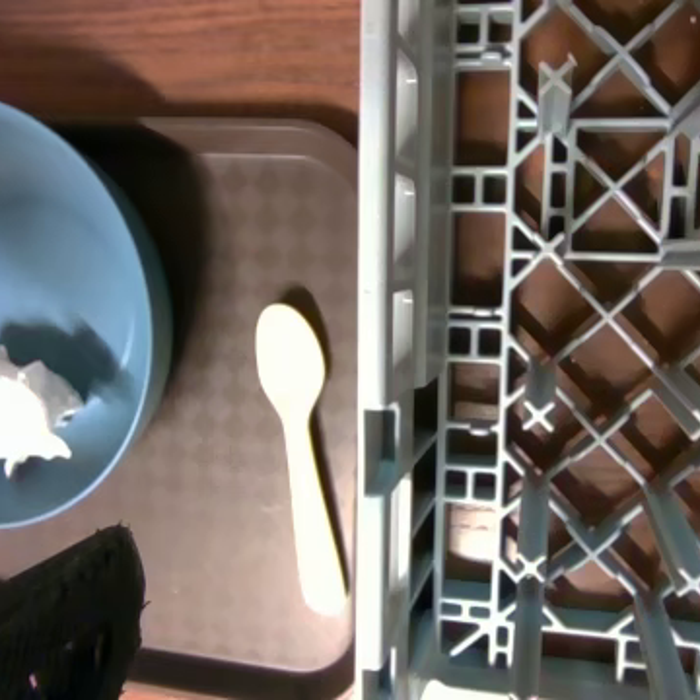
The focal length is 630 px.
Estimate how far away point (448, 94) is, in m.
0.262
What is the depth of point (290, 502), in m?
0.325
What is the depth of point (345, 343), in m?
0.308
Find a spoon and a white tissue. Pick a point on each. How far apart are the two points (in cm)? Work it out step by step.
Spoon: pixel (286, 343), depth ≈ 30.2 cm
White tissue: pixel (10, 405), depth ≈ 30.6 cm
Difference in the image plane ≈ 14.0 cm
Depth difference = 30.6 - 30.2 = 0.4 cm
Straight-line distance = √(difference in the image plane² + depth difference²) = √(14.0² + 0.4²) = 14.0 cm
